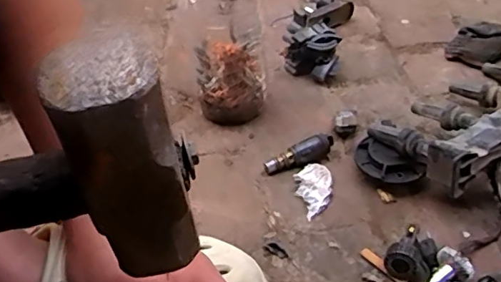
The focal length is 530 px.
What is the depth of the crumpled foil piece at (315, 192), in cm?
60.0
